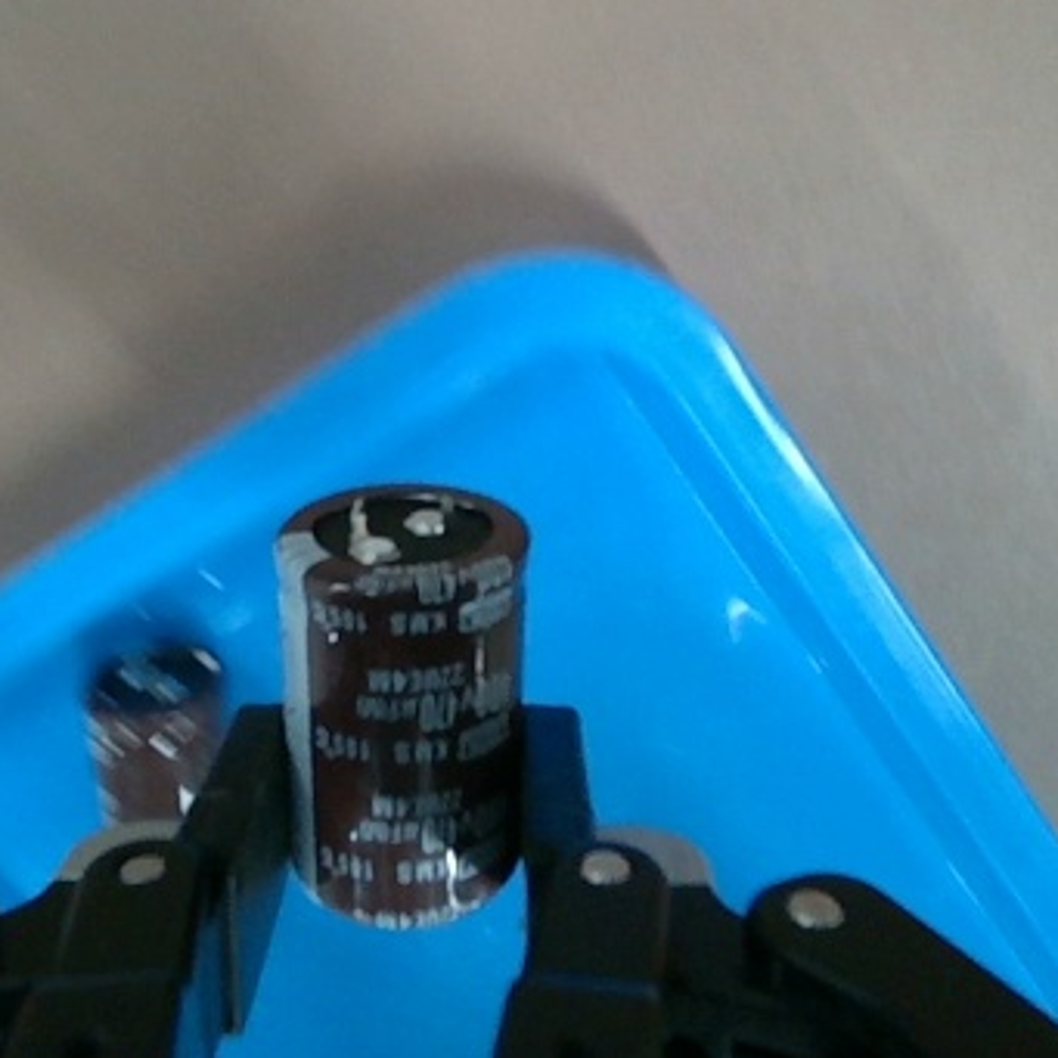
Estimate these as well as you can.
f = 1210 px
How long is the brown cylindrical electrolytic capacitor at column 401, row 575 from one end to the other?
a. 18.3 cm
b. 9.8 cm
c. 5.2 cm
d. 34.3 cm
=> c
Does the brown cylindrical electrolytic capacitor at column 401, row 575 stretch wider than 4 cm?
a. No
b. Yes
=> a
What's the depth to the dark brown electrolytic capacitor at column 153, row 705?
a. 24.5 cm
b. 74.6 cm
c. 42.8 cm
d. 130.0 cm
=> a
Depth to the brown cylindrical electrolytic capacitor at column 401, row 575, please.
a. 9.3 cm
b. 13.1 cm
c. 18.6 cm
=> b
